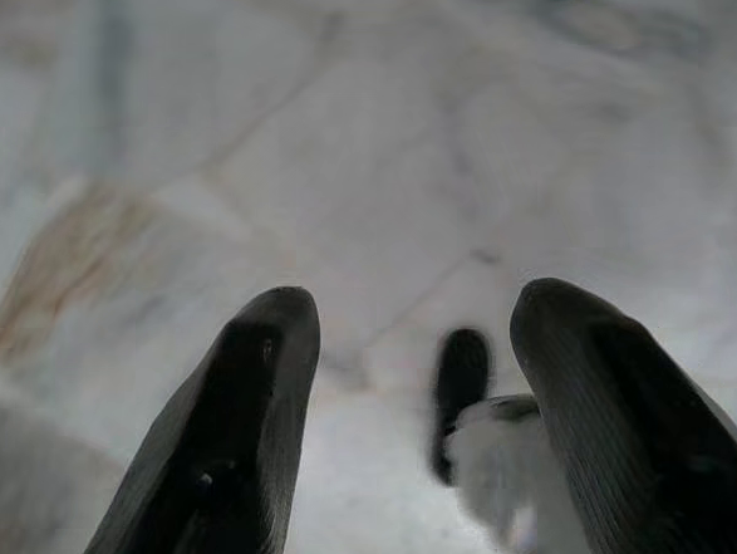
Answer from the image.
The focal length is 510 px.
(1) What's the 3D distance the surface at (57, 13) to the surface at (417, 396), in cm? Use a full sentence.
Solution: Measured in 3D, the distance from the surface at (57, 13) to the surface at (417, 396) is 80.8 cm.
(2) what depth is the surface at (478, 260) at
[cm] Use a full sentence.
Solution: The surface at (478, 260) lies at roughly 68.8 cm from the camera.
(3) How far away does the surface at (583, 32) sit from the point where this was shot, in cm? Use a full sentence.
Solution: The surface at (583, 32) appears at a camera distance of 76.1 cm.
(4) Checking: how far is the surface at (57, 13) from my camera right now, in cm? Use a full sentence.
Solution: From the lens, the surface at (57, 13) is about 80.3 cm away.
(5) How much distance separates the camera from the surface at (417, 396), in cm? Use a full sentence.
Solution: The photo places the surface at (417, 396) at a depth of 67.5 cm.
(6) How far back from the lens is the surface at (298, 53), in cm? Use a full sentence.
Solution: The photo places the surface at (298, 53) at a depth of 76.8 cm.
